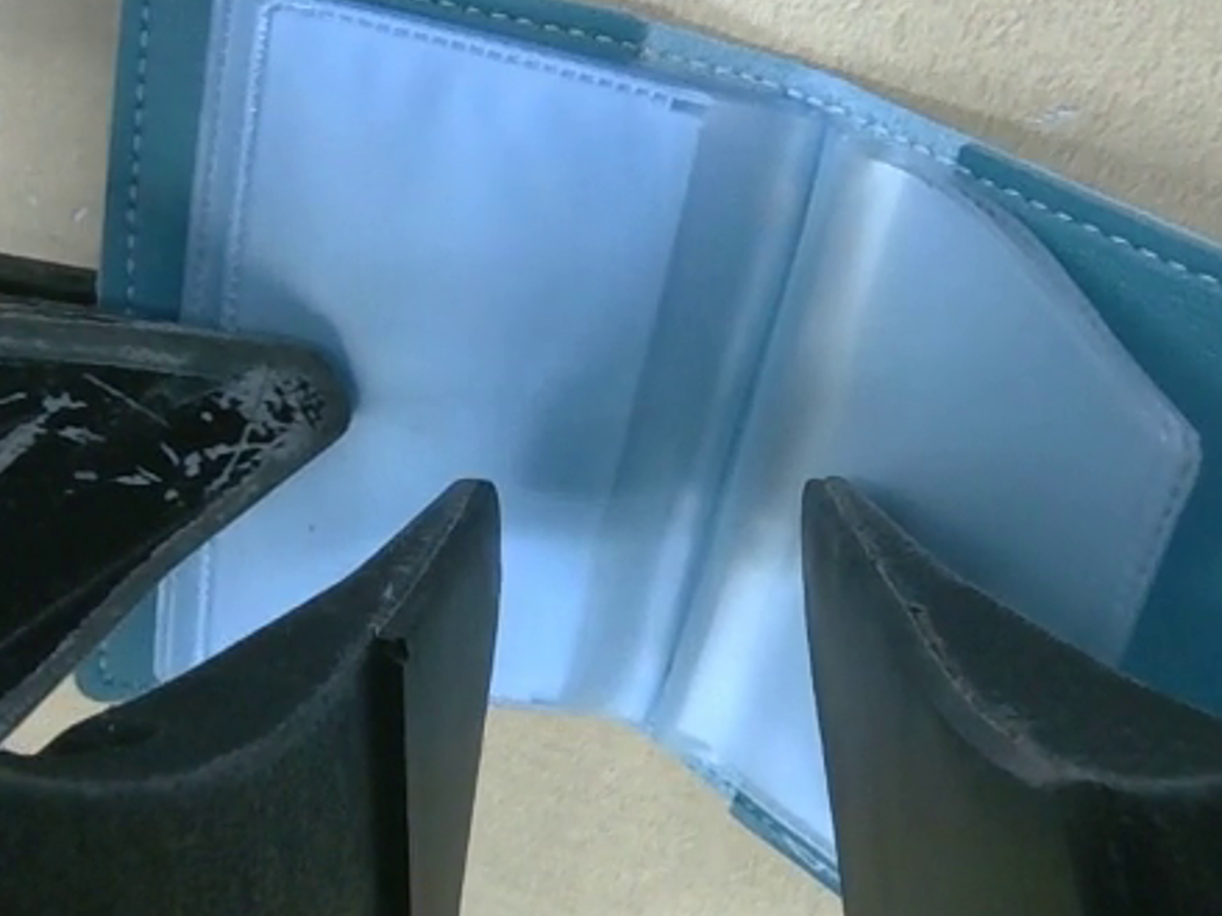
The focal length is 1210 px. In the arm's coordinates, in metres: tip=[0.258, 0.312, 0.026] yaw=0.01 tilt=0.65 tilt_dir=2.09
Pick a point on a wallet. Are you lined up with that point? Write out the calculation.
Wallet: pixel (677, 288)
Spot straight below the gripper: (679, 469)
Error right in the image ≈ 0.000 m
Error up in the image ≈ 0.025 m
Image right, in the arm's axes = (cos(yaw), sin(yaw)) = (cos(0.01), sin(0.01)) = (1.000, 0.010)
Image up, in the arm's axes = (-sin(yaw), cos(yaw)) = (-0.010, 1.000)
Move = error right × image right + error up × image up = 0.000 × (1.000, 0.010) + 0.025 × (-0.010, 1.000) = (0.000, 0.025) m
Goal = tip + move = (0.258, 0.312) + (0.000, 0.025) = (0.258, 0.337) m
Length of the move = √(0.000² + 0.025²) = 0.025 m
Lined up (within 0.02 m)? 0.025 ≥ 0.02, so no
